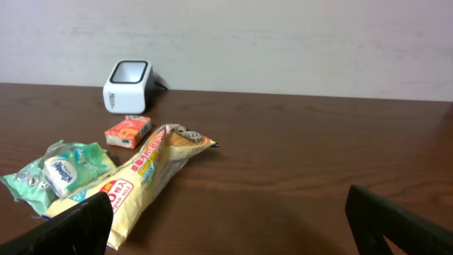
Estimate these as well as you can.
Relative to the gripper, the yellow snack bag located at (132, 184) is on the left.
The gripper's remaining advance to be level with the teal packet located at (78, 166) is 169 mm.
From the fingertips, the distance to the white barcode scanner comes to 448 mm.
The axial distance from the jaws to the yellow snack bag is 115 mm.
The side offset from the fingertips to the teal packet located at (78, 166) works out to 186 mm to the left.
